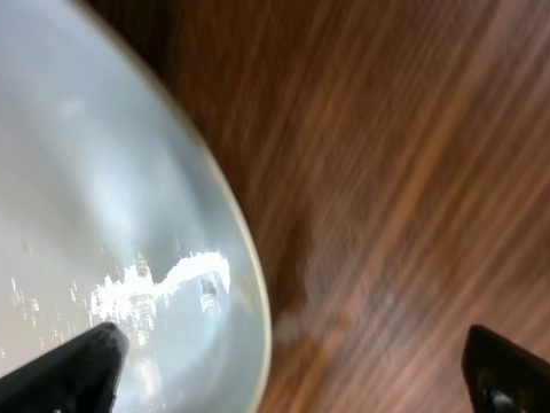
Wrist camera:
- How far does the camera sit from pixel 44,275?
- From the lens, pixel 44,275 is about 10.9 cm away.
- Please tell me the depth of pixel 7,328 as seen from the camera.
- From the viewpoint of this photo, pixel 7,328 is 12.1 cm away.
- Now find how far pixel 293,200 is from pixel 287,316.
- A string stretched from pixel 287,316 to pixel 293,200 would measure 3.8 cm.
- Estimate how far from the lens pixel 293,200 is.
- Measured from the camera, pixel 293,200 is 9.0 cm away.
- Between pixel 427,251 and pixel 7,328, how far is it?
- Pixel 427,251 lies at a distance from pixel 7,328 of about 13.0 cm.
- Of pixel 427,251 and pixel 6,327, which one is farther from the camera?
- Of the pair pixel 6,327 and pixel 427,251, the one farther out is pixel 6,327.
